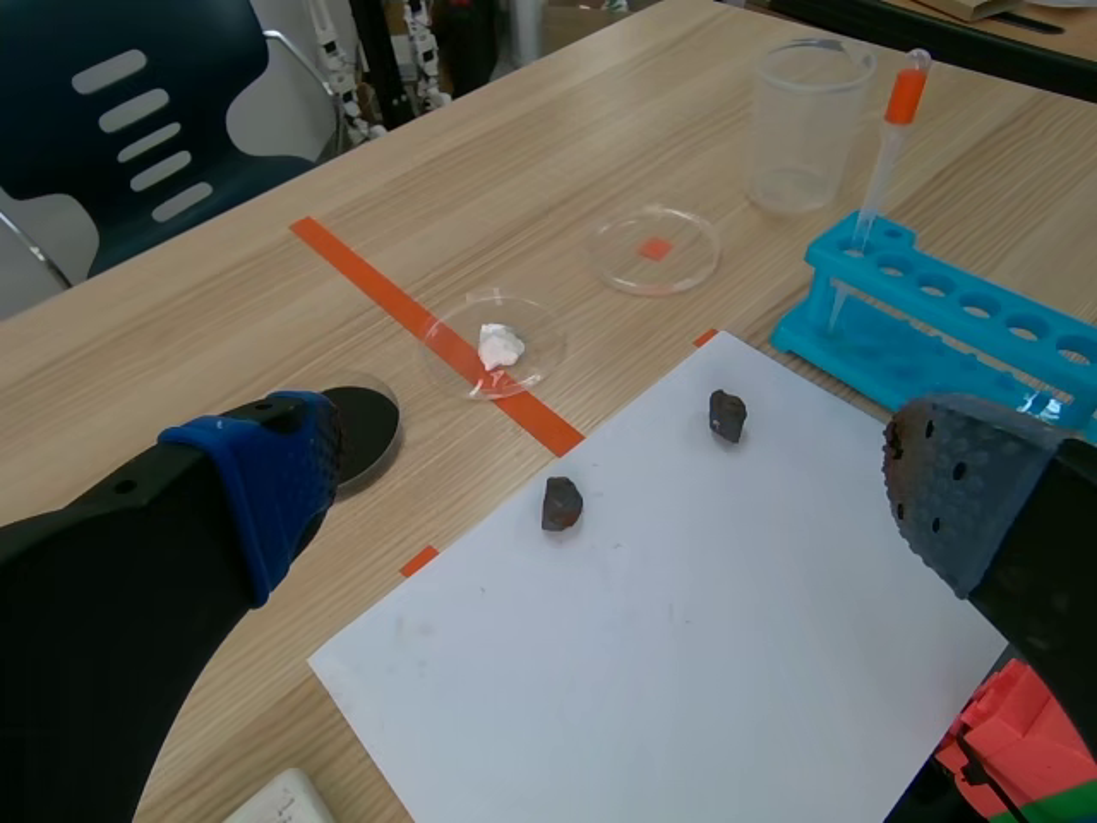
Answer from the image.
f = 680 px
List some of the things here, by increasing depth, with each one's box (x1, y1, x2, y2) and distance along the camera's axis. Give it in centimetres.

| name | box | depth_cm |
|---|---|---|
| red plastic object | [936, 660, 1097, 818] | 23.8 |
| plastic dropper pipette | [828, 48, 932, 333] | 29.8 |
| white paper sheet | [312, 334, 1004, 823] | 30.6 |
| dark gray rock | [542, 477, 583, 532] | 32.7 |
| dark gray rock | [710, 389, 747, 444] | 35.3 |
| blue test tube rack | [771, 214, 1097, 442] | 38.9 |
| white crumpled piece | [478, 324, 525, 372] | 40.6 |
| clear plastic beaker | [747, 38, 876, 214] | 41.7 |
| clear petri dish | [422, 290, 566, 399] | 43.0 |
| clear petri dish | [588, 204, 720, 297] | 47.4 |
| dark blue chair | [0, 0, 331, 276] | 96.2 |

